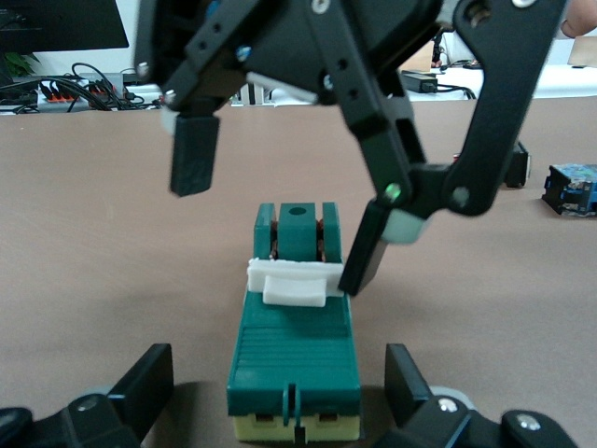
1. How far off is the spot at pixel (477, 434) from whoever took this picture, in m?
It's roughly 0.099 metres from the lens.
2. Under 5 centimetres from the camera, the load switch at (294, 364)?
no
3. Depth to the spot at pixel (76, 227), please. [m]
It's roughly 0.276 metres from the lens.
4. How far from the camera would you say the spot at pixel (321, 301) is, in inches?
5.1 inches.
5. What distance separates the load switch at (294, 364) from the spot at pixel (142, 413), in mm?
Looks like 55 millimetres.
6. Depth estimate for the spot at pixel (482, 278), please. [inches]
8.3 inches or so.
